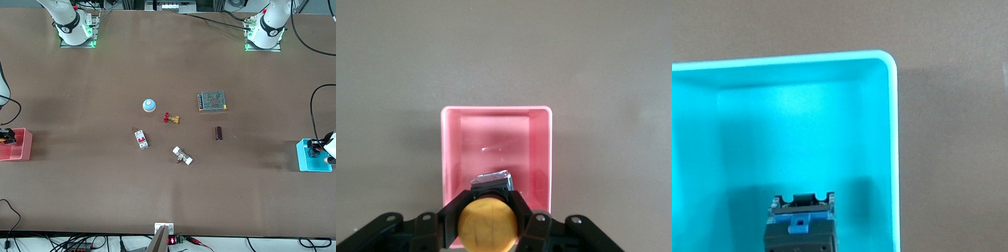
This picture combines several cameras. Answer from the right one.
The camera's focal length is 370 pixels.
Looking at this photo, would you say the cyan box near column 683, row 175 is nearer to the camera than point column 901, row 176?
Yes

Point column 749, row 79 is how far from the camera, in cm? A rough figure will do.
19 centimeters

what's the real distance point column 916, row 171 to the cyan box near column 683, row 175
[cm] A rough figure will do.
14 centimeters

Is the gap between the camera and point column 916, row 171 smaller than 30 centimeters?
Yes

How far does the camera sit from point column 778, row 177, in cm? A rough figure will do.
23 centimeters

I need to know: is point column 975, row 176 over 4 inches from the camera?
Yes

